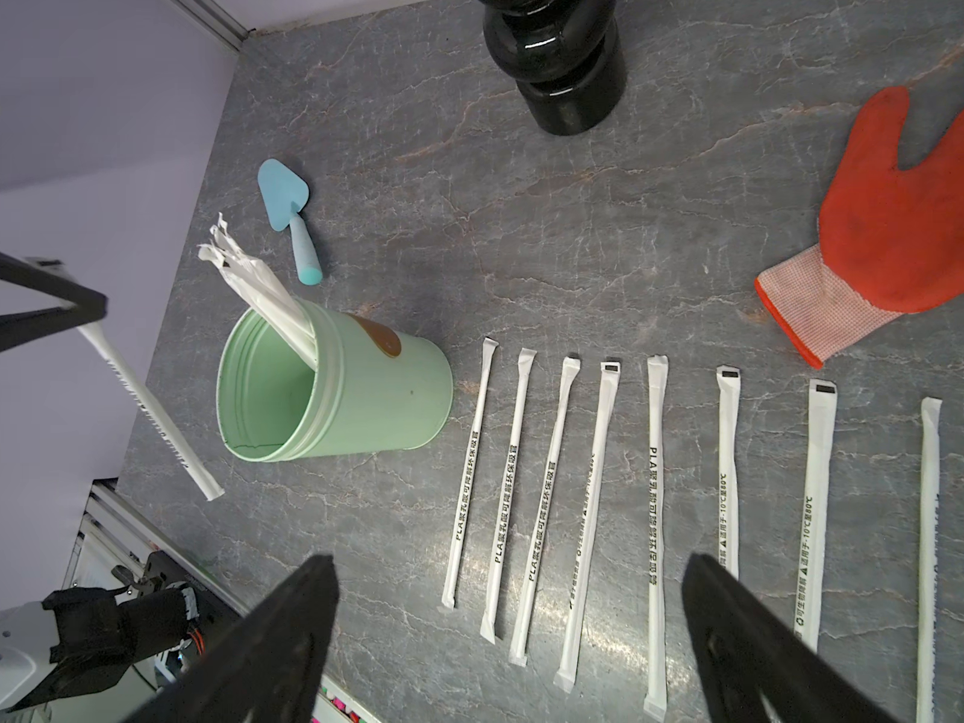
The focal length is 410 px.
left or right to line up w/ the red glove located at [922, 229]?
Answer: Looks like right.
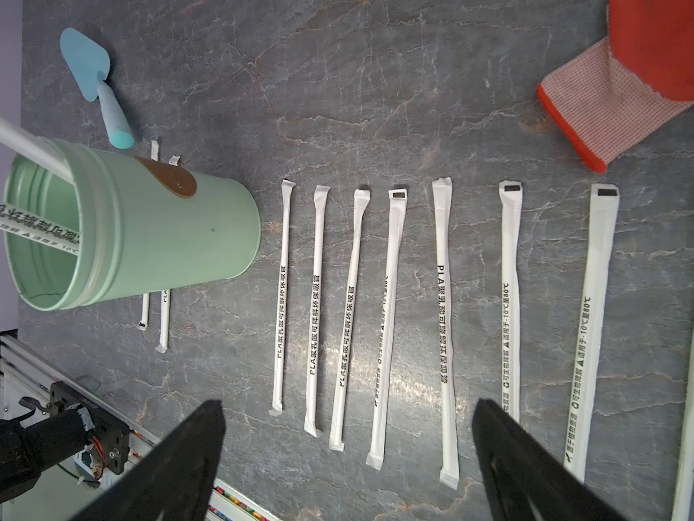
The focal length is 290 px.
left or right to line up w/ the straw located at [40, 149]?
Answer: Looks like left.
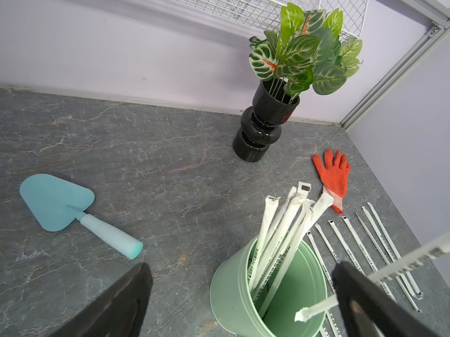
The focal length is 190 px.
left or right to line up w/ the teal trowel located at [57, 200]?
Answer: Looks like left.
